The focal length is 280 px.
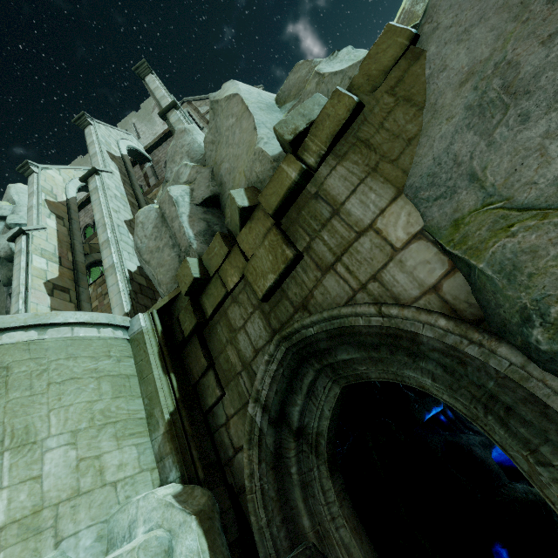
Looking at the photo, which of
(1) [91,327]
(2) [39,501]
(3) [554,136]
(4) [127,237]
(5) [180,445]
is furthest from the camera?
(4) [127,237]

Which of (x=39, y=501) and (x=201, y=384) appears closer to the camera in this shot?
(x=39, y=501)

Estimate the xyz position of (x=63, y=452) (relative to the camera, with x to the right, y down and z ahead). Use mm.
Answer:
(-2761, 2215, 3570)

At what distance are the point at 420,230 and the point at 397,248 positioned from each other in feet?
0.94

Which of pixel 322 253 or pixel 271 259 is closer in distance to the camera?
pixel 322 253

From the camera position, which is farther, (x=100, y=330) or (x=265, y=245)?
(x=100, y=330)

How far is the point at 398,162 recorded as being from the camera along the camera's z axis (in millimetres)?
3170

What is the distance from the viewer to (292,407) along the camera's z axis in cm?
416

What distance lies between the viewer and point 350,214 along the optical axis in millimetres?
3498

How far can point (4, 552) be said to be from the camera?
9.27 feet

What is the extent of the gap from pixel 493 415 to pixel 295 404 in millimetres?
2384

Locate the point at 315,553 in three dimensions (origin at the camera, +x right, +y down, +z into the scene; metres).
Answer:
(0.47, 3.53, 3.59)

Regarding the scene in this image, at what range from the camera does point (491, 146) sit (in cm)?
242

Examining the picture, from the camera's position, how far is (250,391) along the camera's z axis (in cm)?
435

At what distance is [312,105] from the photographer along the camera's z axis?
159 inches

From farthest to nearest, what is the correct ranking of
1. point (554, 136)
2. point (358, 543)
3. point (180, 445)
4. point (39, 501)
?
point (180, 445) > point (358, 543) > point (39, 501) > point (554, 136)

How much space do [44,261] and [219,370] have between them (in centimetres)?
1188

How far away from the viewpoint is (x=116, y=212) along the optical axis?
35.9ft

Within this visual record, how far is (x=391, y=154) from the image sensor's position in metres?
3.24

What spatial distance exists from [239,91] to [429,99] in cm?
460

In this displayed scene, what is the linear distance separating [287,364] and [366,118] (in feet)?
11.2

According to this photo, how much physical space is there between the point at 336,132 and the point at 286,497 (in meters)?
5.13

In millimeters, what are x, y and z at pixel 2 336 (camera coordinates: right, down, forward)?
(-4163, 872, 4195)
